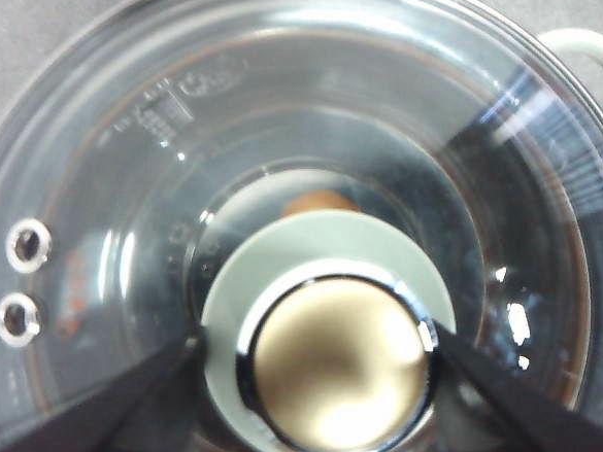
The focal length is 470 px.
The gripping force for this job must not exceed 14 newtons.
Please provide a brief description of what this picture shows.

The picture shows a close view from above of a round transparent lid with a pale green knob and two metal-rimmed holes, with dark gripper fingers at the lower edge and a rounded orange-brown item visible beneath the lid.

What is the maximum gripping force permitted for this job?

14 newtons

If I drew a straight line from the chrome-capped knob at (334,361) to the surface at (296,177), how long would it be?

It comes to 0.166 metres.

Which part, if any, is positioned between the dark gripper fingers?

The knob of the lid

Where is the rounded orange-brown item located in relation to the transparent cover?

Under the transparent lid

